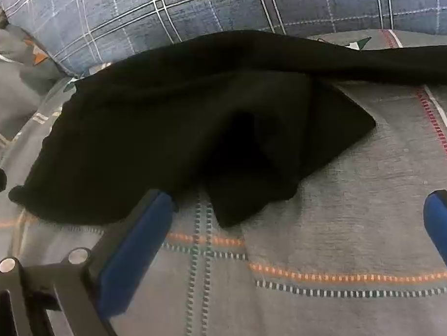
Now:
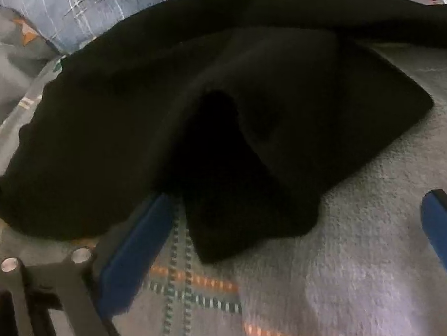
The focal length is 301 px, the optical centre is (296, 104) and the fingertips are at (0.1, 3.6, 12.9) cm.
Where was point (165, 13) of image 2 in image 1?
[181, 54]
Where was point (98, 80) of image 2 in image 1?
[121, 102]
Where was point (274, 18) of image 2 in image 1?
[267, 64]
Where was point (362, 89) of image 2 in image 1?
[327, 115]
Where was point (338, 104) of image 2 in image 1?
[310, 124]
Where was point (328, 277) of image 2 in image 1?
[304, 232]
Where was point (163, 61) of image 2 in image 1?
[182, 91]
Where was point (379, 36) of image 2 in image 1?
[342, 77]
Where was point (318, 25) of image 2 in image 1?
[298, 70]
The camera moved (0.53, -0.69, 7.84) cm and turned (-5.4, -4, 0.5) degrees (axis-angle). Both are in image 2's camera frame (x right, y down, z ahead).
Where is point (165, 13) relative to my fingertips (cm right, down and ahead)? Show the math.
In image 1: (181, 54)
Lens distortion: too large to triangulate
Depth by eye ≈ 21.4 cm
Right of the camera ≈ -10.4 cm
Down from the camera ≈ -7.2 cm
From the fingertips = (right, down, depth) − fingertips = (-10.4, -7.2, 21.4) − (0.1, 3.6, 12.9) = (-10.5, -10.8, 8.5) cm
Is that point where the fingertips would close? no
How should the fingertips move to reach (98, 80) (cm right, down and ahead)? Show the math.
In image 1: (121, 102)
Lens distortion: too large to triangulate
Depth by eye ≈ 21.6 cm
Right of the camera ≈ -17.0 cm
Down from the camera ≈ -2.0 cm
From the fingertips = (right, down, depth) − fingertips = (-17.0, -2.0, 21.6) − (0.1, 3.6, 12.9) = (-17.1, -5.6, 8.7) cm
Is that point where the fingertips would close? no
